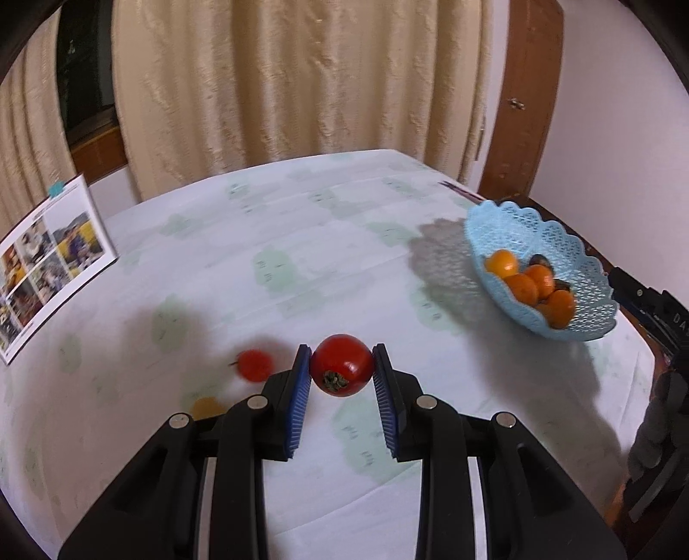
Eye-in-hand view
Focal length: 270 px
<question>What is the depth value of point (298, 255) (centimeters)? A rough figure will do.</question>
<answer>29 centimetres</answer>
<question>From the camera's point of view, is point (381, 495) or point (323, 236) farther away?</question>
<answer>point (323, 236)</answer>
<question>Looking at this photo, would you say point (531, 353) is nearer to the camera than point (167, 238)? (Y/N)</question>
<answer>Y</answer>
